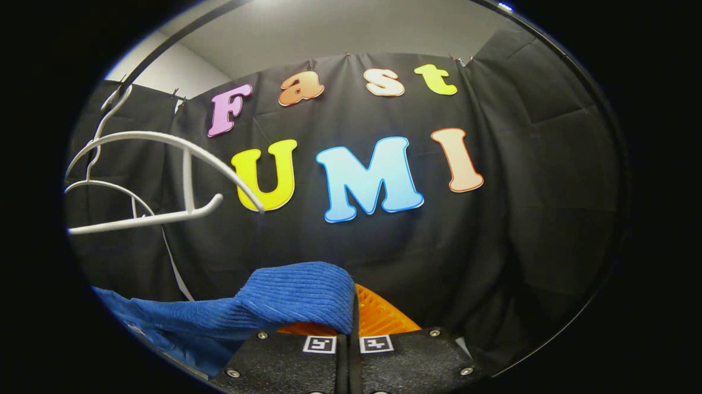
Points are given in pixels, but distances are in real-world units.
Q1. distance from pixel <286, 167> to pixel <435, 143>? No need to be exact.
A1. 65cm

Q2. Straight-line distance, pixel <344, 59> to pixel <414, 133>? No need to be exact.
A2. 64cm

Q3. Please report the distance between the lens and pixel <286, 167>. No need to be exact.
A3. 76cm

Q4. Depth of pixel <472, 198> from the viewer? No need to be exact.
A4. 73cm

Q5. depth from camera for pixel <435, 143>
No need to be exact.
A5. 74cm

